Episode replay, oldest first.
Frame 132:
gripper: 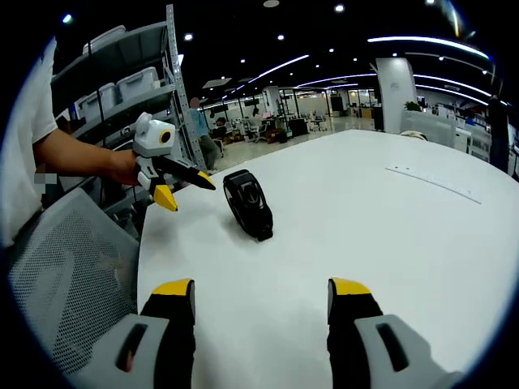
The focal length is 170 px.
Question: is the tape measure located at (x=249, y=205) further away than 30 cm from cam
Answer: No.

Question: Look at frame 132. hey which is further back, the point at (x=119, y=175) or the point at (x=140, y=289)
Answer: The point at (x=119, y=175).

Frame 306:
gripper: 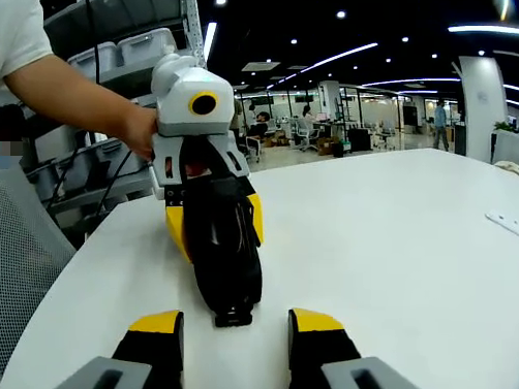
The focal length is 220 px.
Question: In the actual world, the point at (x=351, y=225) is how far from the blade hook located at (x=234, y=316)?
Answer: 17.1 cm.

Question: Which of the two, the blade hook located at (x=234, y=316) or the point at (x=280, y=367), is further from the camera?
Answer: The blade hook located at (x=234, y=316).

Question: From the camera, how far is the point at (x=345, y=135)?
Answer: 458.7 cm.

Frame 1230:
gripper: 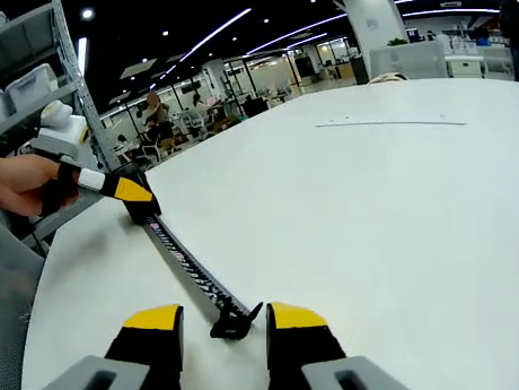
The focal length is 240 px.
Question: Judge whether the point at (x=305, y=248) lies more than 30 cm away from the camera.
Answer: No.

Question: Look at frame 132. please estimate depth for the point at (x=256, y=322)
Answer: 13.4 cm.

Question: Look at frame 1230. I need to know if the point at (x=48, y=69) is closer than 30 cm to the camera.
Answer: No.

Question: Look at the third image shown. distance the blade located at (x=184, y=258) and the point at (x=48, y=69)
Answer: 141.1 cm.

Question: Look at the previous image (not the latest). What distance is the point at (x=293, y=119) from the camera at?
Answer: 536.5 cm.

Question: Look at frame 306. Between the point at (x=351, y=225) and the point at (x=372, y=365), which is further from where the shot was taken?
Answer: The point at (x=351, y=225).

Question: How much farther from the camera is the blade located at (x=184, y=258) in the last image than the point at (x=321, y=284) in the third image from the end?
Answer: 3.1 cm.

